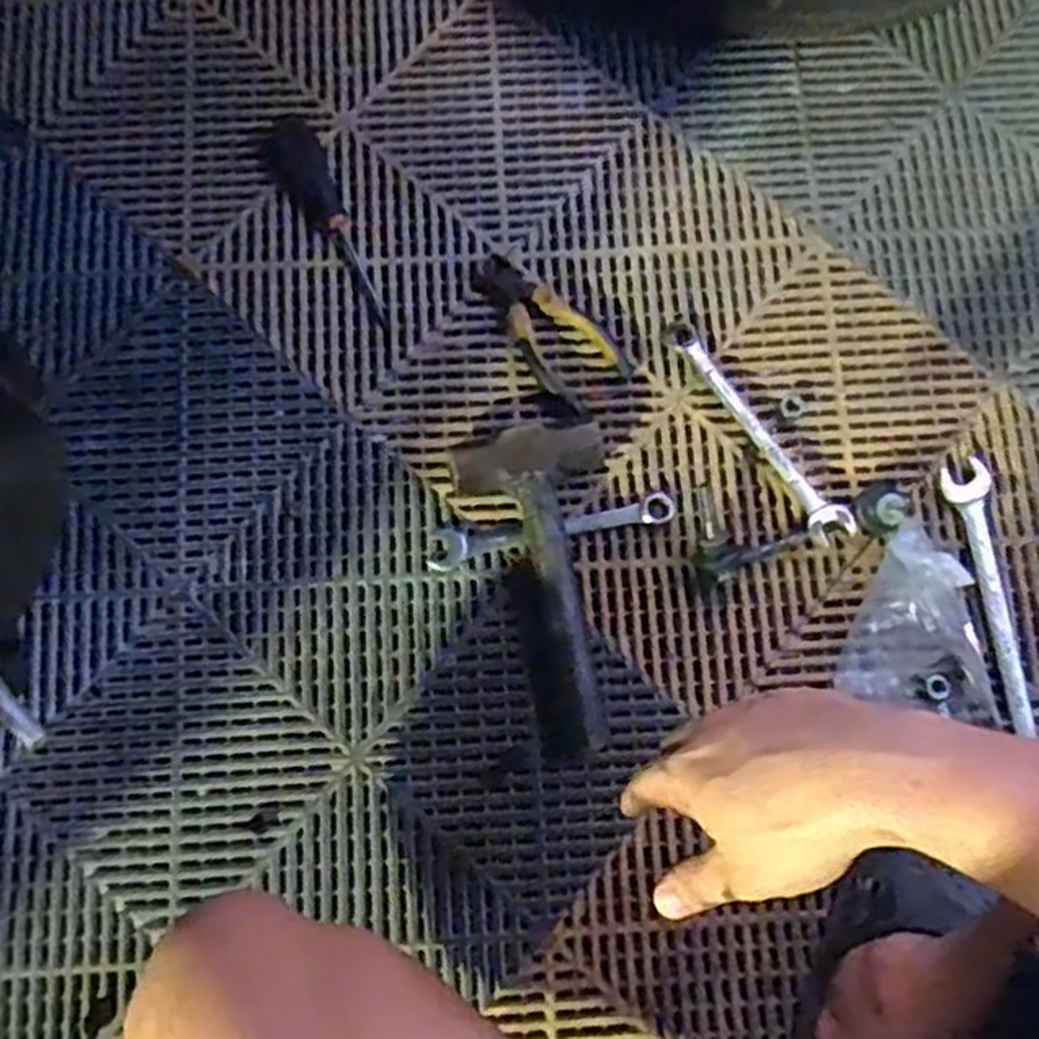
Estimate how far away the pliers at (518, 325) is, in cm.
80.9
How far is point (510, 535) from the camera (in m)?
0.78
